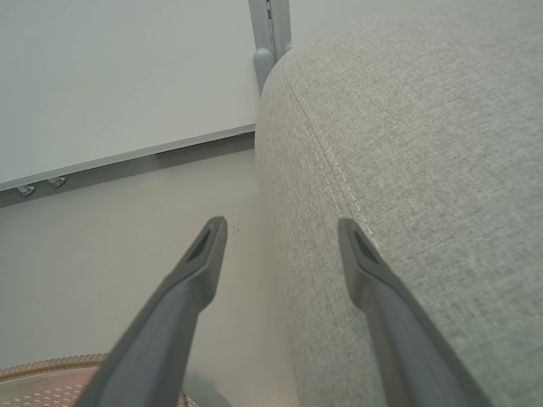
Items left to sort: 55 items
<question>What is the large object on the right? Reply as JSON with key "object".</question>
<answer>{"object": "fabric-covered seat"}</answer>
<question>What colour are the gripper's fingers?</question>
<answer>dark grey</answer>
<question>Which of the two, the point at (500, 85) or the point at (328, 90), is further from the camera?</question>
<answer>point at (328, 90)</answer>
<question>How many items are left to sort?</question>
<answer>There are 55 items left to sort.</answer>
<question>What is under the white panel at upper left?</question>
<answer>a smooth grey floor</answer>
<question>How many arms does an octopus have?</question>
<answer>eight</answer>
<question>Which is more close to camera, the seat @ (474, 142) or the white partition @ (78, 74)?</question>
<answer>seat</answer>
